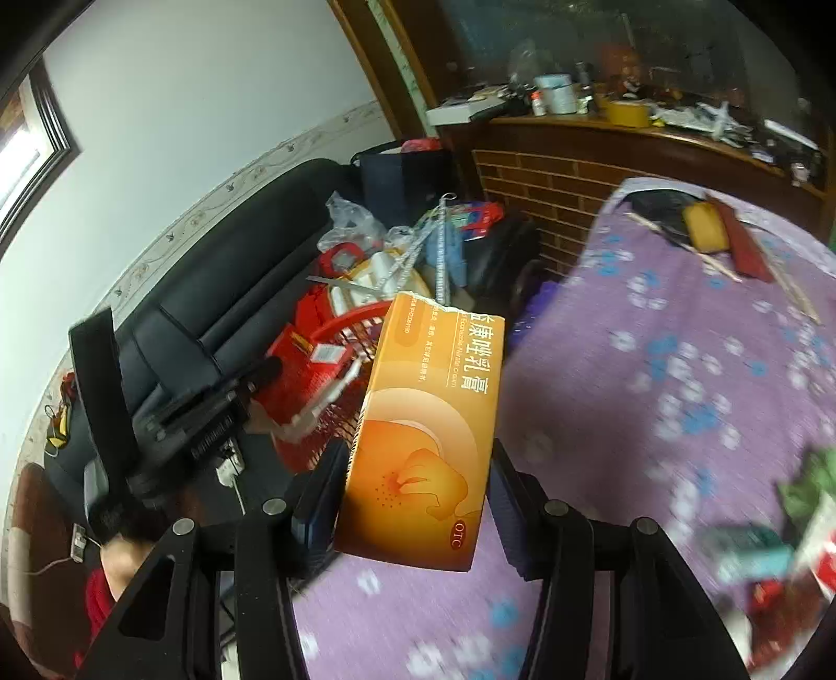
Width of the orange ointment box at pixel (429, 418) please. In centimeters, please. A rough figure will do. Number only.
4

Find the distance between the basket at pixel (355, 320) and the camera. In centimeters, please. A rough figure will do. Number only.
36

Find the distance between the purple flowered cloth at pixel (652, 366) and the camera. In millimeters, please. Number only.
229

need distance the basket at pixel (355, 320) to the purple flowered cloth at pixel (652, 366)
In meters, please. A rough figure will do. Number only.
0.31

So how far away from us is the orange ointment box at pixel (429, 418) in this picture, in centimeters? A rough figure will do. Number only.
10

